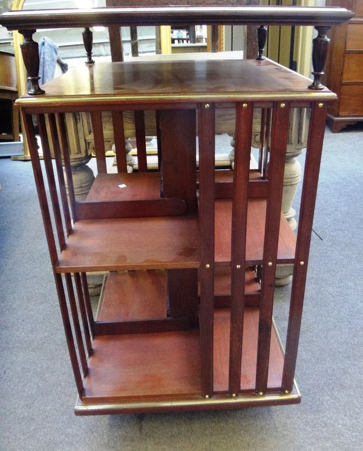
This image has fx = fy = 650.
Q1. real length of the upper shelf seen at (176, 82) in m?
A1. roughly 0.565 m

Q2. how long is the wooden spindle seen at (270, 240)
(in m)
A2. roughly 0.517 m

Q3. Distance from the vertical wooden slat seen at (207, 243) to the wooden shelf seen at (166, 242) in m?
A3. roughly 0.100 m

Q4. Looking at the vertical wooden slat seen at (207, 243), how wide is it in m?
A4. roughly 0.022 m

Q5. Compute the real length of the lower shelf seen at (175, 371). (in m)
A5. roughly 0.417 m

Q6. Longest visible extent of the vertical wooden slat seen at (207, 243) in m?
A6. roughly 0.522 m

